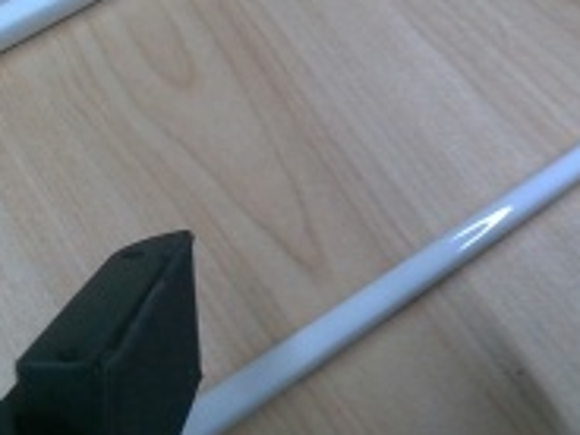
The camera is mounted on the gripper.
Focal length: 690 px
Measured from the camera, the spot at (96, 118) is 14.2 centimeters away.
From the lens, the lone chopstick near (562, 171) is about 13.0 centimeters away.
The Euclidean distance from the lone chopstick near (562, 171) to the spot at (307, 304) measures 5.6 centimeters.
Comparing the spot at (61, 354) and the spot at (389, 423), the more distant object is the spot at (389, 423).
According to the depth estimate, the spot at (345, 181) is 13.3 centimeters from the camera.
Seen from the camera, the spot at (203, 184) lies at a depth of 13.4 centimeters.
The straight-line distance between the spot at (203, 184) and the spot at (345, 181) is 2.7 centimeters.
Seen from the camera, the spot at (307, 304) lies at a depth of 12.3 centimeters.
